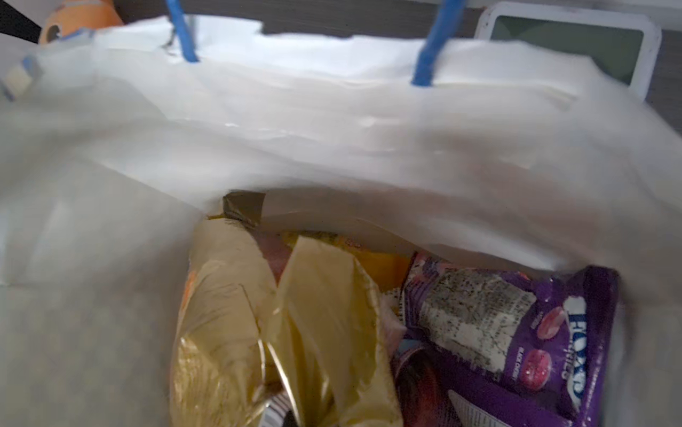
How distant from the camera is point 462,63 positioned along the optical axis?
3.53 inches

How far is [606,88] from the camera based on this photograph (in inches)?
3.29

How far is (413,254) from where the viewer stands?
0.845 feet

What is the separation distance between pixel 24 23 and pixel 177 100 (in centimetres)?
54.9

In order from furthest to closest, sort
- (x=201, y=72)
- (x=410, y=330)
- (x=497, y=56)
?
(x=410, y=330) > (x=201, y=72) > (x=497, y=56)

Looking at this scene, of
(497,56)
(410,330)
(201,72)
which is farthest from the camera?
(410,330)

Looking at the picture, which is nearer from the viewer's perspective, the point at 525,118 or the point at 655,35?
the point at 525,118

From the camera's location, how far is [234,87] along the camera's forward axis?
0.12 metres

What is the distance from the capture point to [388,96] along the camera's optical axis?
103 millimetres

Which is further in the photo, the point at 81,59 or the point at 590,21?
the point at 590,21

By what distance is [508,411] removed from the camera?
18.8 cm

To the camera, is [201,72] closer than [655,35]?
Yes

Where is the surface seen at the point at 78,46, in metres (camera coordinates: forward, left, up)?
(0.113, 0.083, 0.049)

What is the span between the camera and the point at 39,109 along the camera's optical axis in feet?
0.41

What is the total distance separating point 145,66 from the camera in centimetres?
11.8

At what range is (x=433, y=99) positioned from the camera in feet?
0.32

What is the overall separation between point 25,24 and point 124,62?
1.797 ft

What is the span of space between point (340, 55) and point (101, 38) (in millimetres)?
77

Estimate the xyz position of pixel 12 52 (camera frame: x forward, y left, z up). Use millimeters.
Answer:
(478, 443, 202)

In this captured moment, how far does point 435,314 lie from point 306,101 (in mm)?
168

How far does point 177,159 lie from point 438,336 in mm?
182

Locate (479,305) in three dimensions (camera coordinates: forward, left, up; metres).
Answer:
(0.218, -0.084, -0.052)
